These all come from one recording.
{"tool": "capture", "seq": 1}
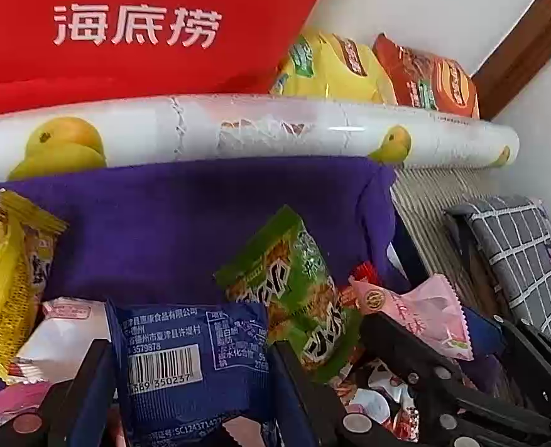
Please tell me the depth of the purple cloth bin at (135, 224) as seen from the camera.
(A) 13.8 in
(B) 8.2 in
B
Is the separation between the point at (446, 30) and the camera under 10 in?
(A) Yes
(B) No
B
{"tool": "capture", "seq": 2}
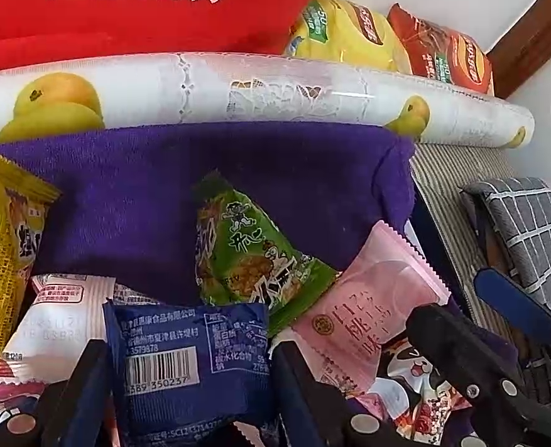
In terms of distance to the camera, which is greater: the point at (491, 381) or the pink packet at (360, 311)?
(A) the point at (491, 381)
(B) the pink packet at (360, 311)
B
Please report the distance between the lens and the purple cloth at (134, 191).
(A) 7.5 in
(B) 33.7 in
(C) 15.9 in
A
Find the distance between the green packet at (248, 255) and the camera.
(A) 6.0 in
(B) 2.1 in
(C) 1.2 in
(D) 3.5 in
A
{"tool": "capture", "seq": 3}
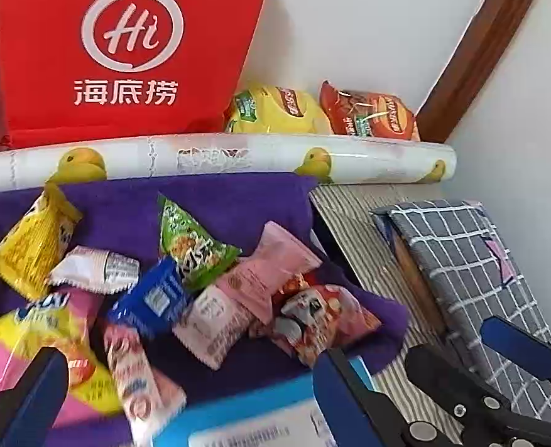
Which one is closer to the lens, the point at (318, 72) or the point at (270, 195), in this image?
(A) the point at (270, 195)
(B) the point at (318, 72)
A
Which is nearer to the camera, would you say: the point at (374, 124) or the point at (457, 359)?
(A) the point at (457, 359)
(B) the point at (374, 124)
A
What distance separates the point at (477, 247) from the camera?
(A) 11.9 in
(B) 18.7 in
B
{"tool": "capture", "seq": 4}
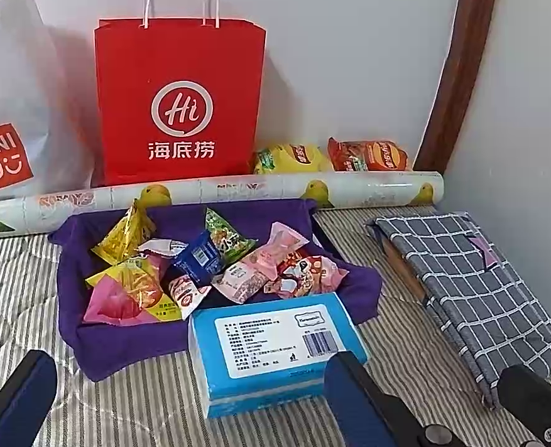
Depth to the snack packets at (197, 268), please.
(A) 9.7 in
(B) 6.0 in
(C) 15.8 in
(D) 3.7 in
C
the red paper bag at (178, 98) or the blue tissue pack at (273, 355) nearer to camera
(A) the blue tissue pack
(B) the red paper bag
A
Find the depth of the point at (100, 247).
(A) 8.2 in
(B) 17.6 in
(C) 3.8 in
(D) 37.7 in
B
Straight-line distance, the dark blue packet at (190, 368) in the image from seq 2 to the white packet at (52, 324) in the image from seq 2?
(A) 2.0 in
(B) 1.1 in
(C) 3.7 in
A
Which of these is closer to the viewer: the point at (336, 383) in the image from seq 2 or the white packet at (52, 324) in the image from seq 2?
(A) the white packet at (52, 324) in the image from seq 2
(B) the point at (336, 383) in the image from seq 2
A
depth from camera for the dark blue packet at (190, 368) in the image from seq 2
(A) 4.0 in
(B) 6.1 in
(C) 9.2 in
A
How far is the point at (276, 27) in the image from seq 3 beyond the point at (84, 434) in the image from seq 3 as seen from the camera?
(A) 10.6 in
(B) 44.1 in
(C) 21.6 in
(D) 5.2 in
A
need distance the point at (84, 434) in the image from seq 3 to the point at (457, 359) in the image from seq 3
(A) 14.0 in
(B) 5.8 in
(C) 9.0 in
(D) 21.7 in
A
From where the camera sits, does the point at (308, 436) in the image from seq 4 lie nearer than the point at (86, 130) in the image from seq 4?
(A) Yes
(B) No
A
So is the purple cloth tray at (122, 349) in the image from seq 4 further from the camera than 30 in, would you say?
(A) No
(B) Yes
A
